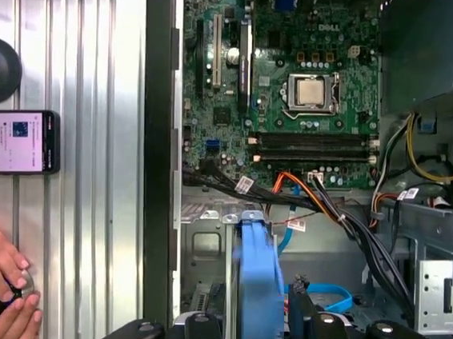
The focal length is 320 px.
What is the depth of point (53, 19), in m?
0.400
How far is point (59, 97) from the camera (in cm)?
40.0
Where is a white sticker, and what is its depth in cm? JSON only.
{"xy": [243, 186], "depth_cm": 32.2}
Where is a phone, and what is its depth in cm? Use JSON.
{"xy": [21, 138], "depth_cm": 38.7}
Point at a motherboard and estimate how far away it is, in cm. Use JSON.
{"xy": [282, 70], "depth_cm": 39.2}
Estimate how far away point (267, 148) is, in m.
0.382
